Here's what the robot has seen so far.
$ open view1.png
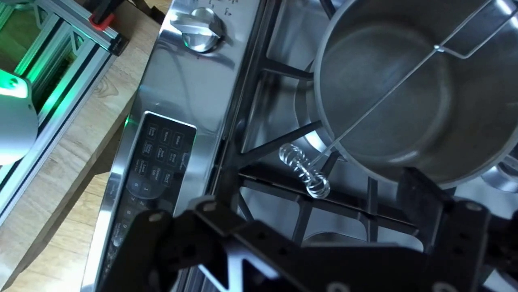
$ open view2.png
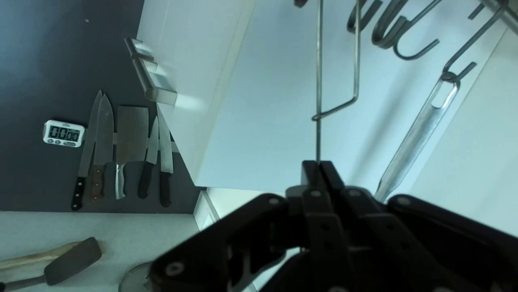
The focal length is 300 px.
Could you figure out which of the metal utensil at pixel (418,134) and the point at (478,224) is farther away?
metal utensil at pixel (418,134)
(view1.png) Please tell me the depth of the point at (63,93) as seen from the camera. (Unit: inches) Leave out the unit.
21.8
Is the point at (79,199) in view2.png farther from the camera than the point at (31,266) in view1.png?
no
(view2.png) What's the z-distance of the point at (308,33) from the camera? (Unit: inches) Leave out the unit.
9.5
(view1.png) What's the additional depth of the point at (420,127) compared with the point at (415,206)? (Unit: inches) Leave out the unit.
7.4
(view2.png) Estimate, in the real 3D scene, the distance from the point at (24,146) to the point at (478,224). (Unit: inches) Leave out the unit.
36.0
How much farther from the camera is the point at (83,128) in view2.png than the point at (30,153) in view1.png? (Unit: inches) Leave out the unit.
8.5
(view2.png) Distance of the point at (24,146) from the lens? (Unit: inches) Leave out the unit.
28.9
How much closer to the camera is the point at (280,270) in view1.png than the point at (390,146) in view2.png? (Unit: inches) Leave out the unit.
11.1
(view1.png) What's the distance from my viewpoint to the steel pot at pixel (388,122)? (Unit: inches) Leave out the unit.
13.2
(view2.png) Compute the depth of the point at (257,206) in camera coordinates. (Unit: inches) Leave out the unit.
4.5
